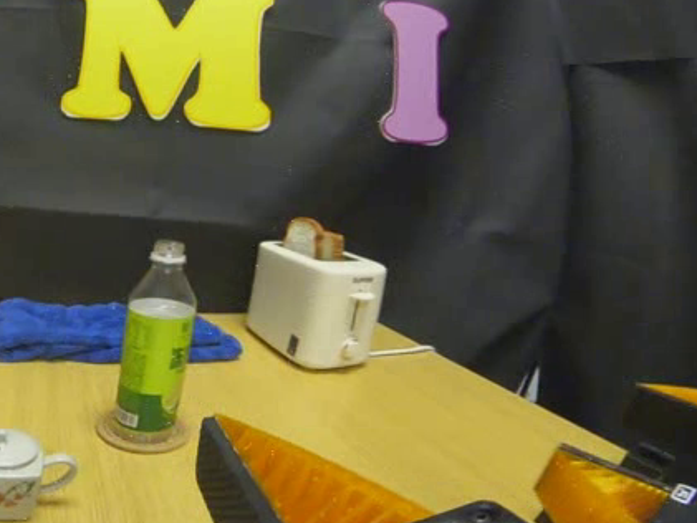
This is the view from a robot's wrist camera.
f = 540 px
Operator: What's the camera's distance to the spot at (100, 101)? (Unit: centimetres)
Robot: ~71.2 cm
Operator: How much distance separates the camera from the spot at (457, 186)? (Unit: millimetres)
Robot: ~1009 mm
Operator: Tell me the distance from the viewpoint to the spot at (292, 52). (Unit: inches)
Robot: ~33.0 in
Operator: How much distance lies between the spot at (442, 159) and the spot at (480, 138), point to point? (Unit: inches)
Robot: ~4.2 in
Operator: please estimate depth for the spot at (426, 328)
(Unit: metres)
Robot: ~1.029 m
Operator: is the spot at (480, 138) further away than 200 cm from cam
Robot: nope
